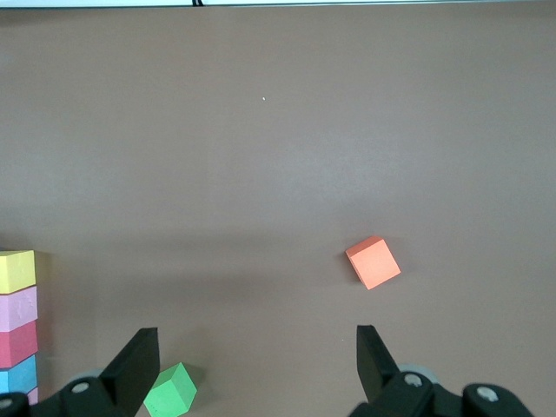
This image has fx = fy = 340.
1. Could you tell me the width of the orange cube @ (373, 262)?
Looks like 64 millimetres.
